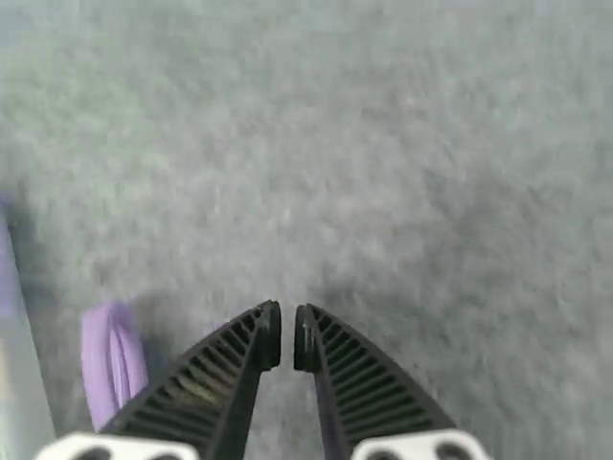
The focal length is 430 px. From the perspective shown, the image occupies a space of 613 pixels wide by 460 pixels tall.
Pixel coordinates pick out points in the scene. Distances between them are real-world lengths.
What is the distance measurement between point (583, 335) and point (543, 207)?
0.056m

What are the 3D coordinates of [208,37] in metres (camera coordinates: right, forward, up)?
(-0.057, 0.230, 0.102)

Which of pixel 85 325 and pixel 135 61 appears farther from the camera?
pixel 135 61

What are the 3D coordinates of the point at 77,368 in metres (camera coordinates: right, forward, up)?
(-0.087, 0.157, -0.050)

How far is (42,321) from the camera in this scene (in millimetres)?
164

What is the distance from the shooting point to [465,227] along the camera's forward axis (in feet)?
0.608

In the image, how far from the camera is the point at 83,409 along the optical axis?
15.2cm

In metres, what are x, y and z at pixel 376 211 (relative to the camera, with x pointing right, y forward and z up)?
(0.026, 0.188, 0.008)

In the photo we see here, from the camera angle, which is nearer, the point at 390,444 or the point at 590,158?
the point at 390,444

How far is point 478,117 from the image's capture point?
0.211 metres

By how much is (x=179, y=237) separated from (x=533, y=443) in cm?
15.3

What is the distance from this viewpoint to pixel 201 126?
20.5 centimetres

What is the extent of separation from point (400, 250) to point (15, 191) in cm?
16.7

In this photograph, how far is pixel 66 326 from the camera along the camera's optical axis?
0.536 ft

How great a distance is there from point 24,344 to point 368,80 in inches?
7.43

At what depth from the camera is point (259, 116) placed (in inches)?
8.21

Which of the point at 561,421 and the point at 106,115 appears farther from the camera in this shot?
the point at 106,115

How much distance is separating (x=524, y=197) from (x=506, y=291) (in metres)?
0.046

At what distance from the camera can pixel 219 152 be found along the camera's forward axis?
19.9 centimetres

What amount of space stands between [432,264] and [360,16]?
5.82 inches

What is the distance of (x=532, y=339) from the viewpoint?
16.6 cm

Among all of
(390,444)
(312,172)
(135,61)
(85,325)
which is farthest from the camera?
(135,61)

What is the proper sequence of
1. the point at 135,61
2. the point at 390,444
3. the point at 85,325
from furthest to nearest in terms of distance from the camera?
the point at 135,61 → the point at 85,325 → the point at 390,444
